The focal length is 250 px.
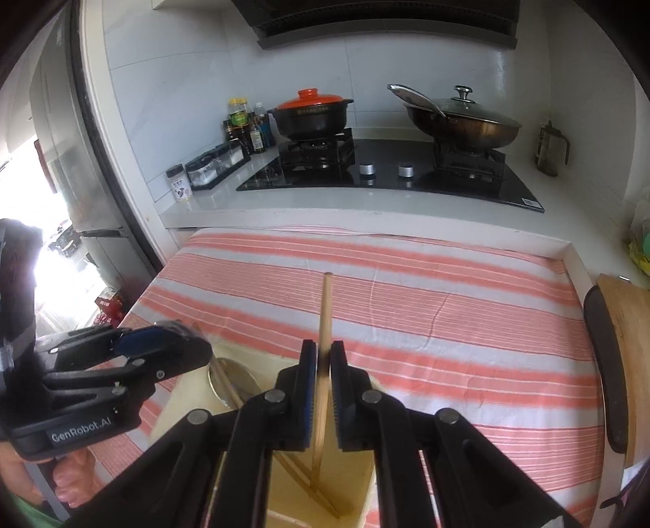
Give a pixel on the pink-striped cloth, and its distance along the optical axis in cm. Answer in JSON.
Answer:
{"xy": [447, 309], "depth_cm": 31.9}

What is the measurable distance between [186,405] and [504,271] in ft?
1.557

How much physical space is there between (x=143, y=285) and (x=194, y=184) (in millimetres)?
567

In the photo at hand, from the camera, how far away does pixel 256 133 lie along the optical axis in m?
0.819

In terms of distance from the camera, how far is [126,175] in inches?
18.62

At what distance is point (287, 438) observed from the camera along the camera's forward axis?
66mm

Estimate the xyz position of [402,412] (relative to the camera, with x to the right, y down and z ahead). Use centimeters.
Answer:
(2.7, 4.4, 7.1)

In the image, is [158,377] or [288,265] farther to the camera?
[288,265]

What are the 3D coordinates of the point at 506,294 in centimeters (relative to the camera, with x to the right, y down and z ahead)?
(29.2, 2.1, 31.3)

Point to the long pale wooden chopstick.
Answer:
[325, 321]

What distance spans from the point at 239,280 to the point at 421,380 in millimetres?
331

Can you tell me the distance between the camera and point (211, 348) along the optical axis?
14.3 cm

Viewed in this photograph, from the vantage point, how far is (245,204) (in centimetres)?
52.8

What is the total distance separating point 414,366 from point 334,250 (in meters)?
0.249

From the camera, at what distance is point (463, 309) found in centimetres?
31.3

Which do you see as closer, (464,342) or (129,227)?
(464,342)

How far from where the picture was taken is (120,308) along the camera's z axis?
1.299 meters

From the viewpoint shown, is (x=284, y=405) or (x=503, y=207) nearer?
(x=284, y=405)

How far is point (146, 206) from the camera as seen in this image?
1.855 feet
